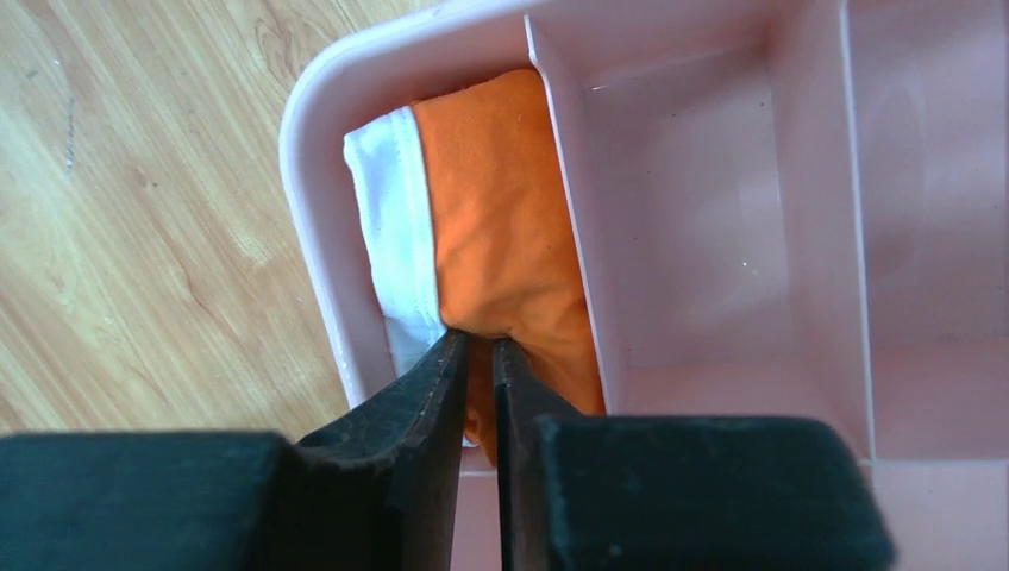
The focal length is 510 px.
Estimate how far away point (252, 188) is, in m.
0.226
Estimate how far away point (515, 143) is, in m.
0.124
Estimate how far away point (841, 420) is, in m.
0.145
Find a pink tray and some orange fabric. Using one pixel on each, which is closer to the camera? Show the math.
Pink tray: pixel (779, 130), depth ≈ 16.1 cm
Orange fabric: pixel (506, 258), depth ≈ 12.5 cm
Compare the depths: 12.5 < 16.1
Answer: orange fabric
